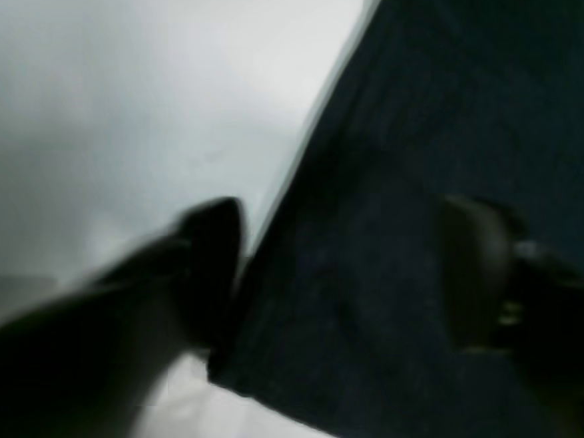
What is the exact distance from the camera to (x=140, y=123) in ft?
0.593

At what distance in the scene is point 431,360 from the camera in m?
0.173

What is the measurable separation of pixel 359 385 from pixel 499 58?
0.204m

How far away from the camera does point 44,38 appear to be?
180 mm

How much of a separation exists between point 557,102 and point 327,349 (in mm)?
203

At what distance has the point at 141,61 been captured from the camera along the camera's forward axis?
184mm

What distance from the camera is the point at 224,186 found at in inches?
7.10

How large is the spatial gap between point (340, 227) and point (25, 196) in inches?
5.45

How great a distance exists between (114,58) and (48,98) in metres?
0.033

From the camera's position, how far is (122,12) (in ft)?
0.608

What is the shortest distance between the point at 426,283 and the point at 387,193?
5.1 centimetres

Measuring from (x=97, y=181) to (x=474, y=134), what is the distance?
194mm

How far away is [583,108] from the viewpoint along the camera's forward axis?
20.6cm

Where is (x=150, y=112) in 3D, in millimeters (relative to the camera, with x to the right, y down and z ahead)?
(-65, -50, 182)

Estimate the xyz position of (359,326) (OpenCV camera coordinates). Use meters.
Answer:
(0.033, 0.052, 0.173)

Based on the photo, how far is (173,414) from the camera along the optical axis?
0.535ft

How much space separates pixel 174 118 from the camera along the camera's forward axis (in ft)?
0.598

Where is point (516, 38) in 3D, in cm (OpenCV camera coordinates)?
(14.0, -11.3, 20.8)
